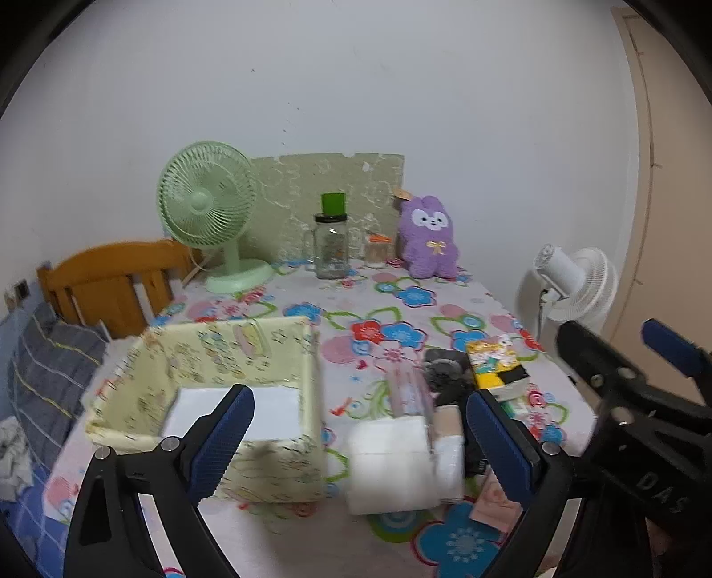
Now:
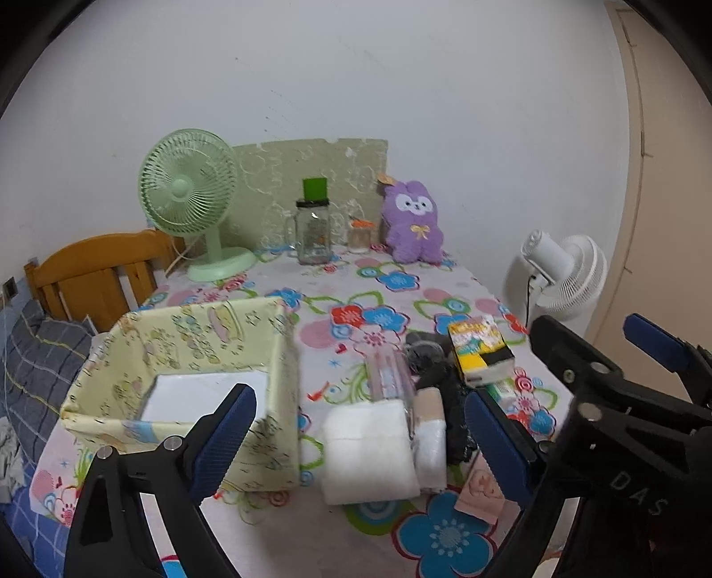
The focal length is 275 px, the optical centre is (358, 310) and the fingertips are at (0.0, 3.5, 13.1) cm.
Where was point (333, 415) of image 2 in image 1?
[357, 431]
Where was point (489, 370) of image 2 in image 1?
[505, 389]
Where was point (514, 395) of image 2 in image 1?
[527, 410]
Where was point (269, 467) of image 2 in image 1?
[300, 481]
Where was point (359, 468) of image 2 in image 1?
[381, 480]
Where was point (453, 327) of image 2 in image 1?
[471, 346]
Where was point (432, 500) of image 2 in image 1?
[449, 510]
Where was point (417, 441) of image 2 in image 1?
[436, 455]
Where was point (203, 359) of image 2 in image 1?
[227, 373]
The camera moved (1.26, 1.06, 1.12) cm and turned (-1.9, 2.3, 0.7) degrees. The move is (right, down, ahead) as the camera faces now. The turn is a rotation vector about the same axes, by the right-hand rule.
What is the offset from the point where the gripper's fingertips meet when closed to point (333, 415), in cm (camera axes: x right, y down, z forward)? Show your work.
Match in image 1: (357, 431)
Lens distortion: too large to triangulate
Depth ≈ 21.9 cm
Right of the camera ≈ -2.1 cm
Down from the camera ≈ 8.9 cm
Offset = (right, down, depth) − fingertips = (-2.1, 8.9, 21.9) − (0.0, 3.5, 13.1) = (-2.1, 5.4, 8.8) cm
If I closed now, would that point be between the fingertips? no
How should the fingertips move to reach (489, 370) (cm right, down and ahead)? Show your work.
Match in image 1: (505, 389)
Lens distortion: too large to triangulate
Depth ≈ 21.2 cm
Right of the camera ≈ 11.2 cm
Down from the camera ≈ 5.1 cm
Offset = (right, down, depth) − fingertips = (11.2, 5.1, 21.2) − (0.0, 3.5, 13.1) = (11.2, 1.6, 8.1) cm
If I closed now, would that point be between the fingertips? no
